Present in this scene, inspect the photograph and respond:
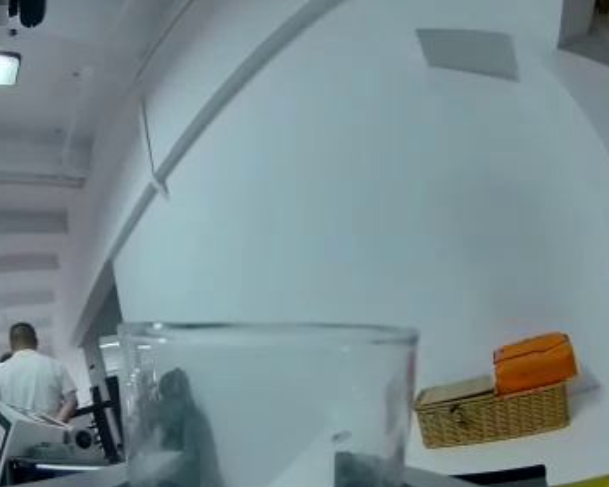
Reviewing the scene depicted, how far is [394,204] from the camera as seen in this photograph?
26.76 inches

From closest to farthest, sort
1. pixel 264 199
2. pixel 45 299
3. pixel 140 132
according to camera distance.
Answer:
pixel 264 199 < pixel 140 132 < pixel 45 299

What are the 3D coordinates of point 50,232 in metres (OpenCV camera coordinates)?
(-3.416, -0.402, 2.716)

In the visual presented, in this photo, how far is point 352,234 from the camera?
2.402 ft

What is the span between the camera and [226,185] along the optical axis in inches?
41.47

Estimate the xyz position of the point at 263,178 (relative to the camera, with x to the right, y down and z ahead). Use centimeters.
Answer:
(-14.2, -23.3, 94.5)

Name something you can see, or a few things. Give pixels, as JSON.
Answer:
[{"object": "cup", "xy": [271, 463]}]

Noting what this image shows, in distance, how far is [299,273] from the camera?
81.3cm

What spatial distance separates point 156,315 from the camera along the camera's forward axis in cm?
134.1

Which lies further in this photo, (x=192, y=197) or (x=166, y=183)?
(x=166, y=183)

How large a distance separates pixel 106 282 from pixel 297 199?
2251 mm

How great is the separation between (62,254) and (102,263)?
2.592 m

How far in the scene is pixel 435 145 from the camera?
0.640 meters

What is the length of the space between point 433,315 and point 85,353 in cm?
552.8

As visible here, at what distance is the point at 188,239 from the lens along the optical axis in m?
1.179

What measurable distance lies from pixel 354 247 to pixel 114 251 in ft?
6.094

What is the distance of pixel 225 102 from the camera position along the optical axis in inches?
44.06

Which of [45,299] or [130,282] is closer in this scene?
[130,282]
